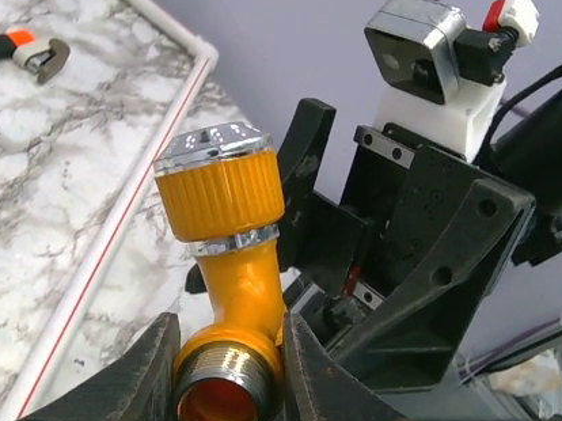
How far are the point at column 202, row 260 and the point at column 357, row 341 from each other? Report lengths in millimeters. Tell me briefly.
Roughly 87 mm in a straight line.
Verify: the point at column 295, row 84 has smaller depth from the camera than the point at column 130, row 275.
No
Hey, which is nearer the camera, the point at column 193, row 228 or the point at column 226, row 41? Tell me briefly.
Closer: the point at column 193, row 228
depth from camera for the point at column 357, row 341
Report lengths in millimeters. Tell me briefly.
220 mm, roughly.
The point at column 202, row 260 — depth? Report lengths in millimeters. Tell me briefly.
It's about 165 mm away.
Not the pixel distance, the real one: how far is the point at column 226, row 41 from the point at column 130, row 275? Report lengths in millimeters. Tell me briefly.
It's about 503 mm.
Depth of the point at column 52, row 306 from the viewer? Report lengths in millimeters. Tell me briefly.
The point at column 52, row 306 sits about 466 mm away.
Distance from the point at column 52, row 306 to the point at column 295, row 84? Report lengths in millimeters. Tell me briefly.
That's roughly 555 mm.
